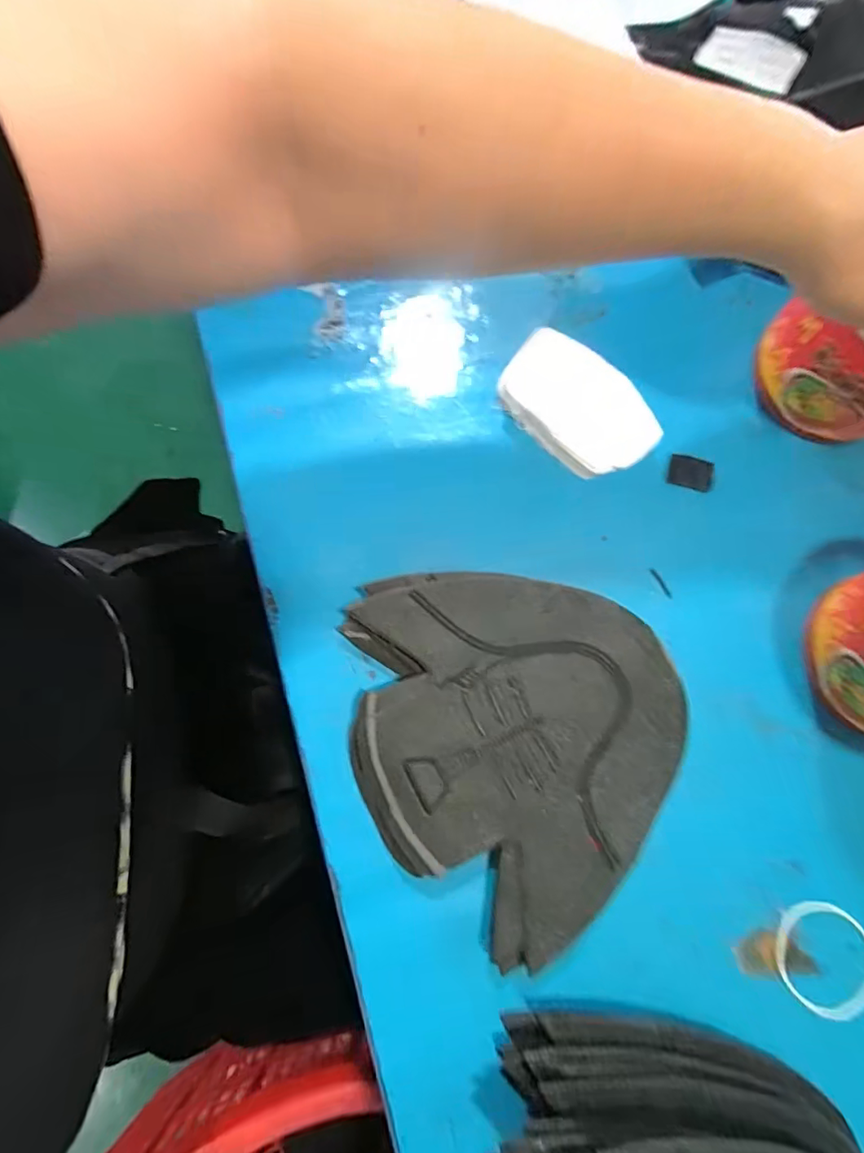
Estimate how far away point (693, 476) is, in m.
0.306
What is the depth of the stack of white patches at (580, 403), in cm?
31.1
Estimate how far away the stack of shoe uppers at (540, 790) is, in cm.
27.2
